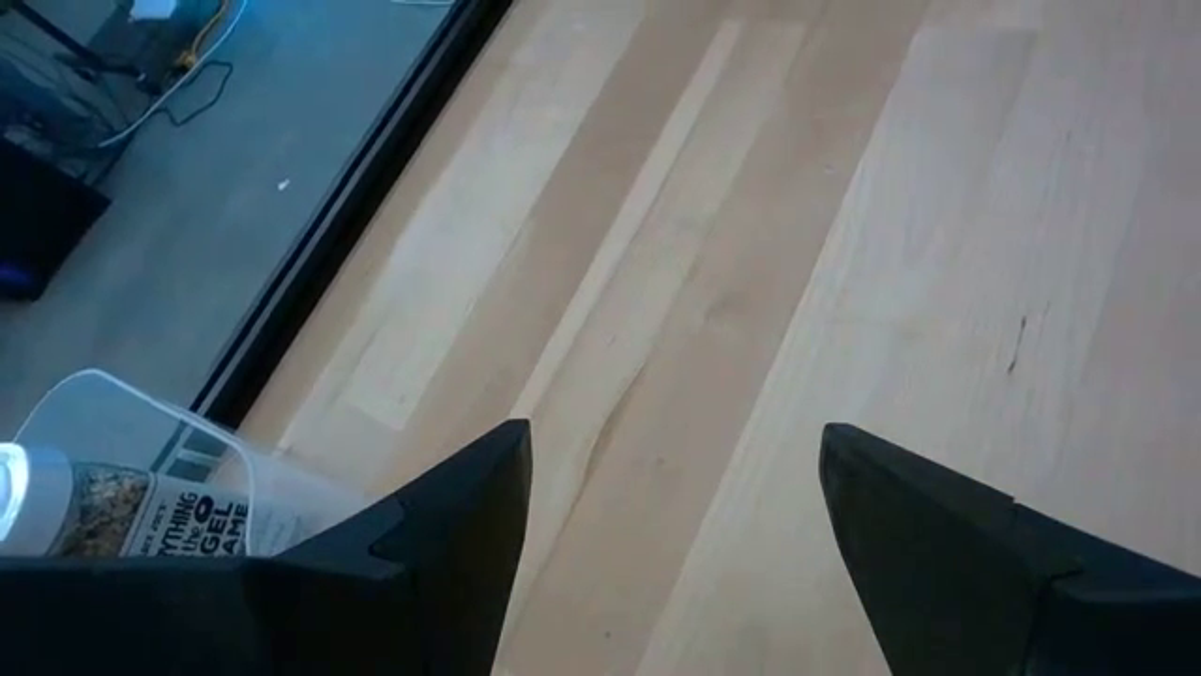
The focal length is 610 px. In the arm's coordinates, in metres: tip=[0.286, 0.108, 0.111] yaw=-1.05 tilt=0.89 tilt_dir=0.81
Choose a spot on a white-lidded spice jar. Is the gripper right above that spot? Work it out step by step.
White-lidded spice jar: pixel (81, 507)
Going straight down, the gripper lands at: (753, 552)
Gap right in the picture ≈ -0.195 m
Gap up in the picture ≈ 0.009 m
Picture right, in the arm's axes = (cos(yaw), sin(yaw)) = (cos(-1.05), sin(-1.05)) = (0.498, -0.867)
Picture up, in the arm's axes = (-sin(yaw), cos(yaw)) = (0.867, 0.498)
Move = gap right * picture right + gap up * picture up = -0.195 * (0.498, -0.867) + 0.009 * (0.867, 0.498) = (-0.089, 0.174) m
New position = tip + move = (0.286, 0.108) + (-0.089, 0.174) = (0.197, 0.282) m
Distance to move = sqrt((-0.089)^2 + 0.174^2) = 0.195 m
Lined up (within 0.02 m)? 0.195 >= 0.02, so no
